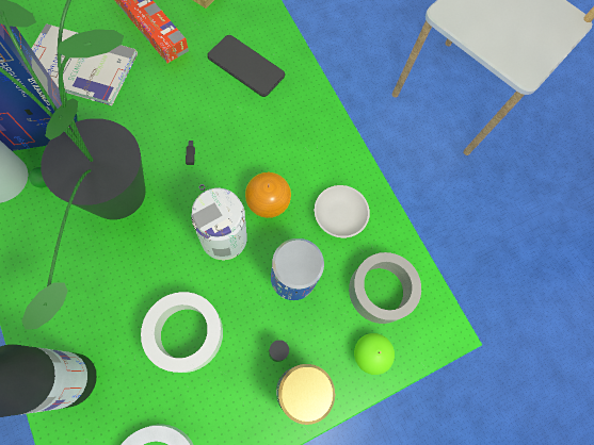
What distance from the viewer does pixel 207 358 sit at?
0.673 metres

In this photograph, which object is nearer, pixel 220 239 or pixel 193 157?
pixel 220 239

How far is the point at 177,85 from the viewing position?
0.866 meters

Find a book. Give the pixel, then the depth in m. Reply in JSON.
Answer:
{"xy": [89, 72], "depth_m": 0.845}

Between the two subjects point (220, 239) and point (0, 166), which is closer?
point (220, 239)

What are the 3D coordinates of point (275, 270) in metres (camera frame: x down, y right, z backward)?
(0.068, -0.030, -0.659)

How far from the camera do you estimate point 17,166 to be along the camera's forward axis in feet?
2.475

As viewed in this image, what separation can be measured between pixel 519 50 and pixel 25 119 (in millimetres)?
1437

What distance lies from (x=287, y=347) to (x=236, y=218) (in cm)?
20.1

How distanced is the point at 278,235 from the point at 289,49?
382 millimetres

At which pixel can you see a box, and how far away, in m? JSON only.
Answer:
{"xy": [149, 19], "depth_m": 0.864}

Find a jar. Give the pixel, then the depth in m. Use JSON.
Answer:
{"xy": [220, 223], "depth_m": 0.643}

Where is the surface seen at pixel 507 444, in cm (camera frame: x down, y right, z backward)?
(73.4, 69.4, -155.4)

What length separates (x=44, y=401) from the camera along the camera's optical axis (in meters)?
0.549

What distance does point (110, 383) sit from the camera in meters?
0.697

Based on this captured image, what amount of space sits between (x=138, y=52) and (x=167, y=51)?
71 millimetres

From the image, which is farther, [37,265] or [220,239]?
[37,265]

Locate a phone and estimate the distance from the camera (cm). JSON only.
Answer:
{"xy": [246, 65], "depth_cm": 88.2}

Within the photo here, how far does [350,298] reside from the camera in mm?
764

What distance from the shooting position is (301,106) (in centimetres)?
87.1

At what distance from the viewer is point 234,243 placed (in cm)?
69.3
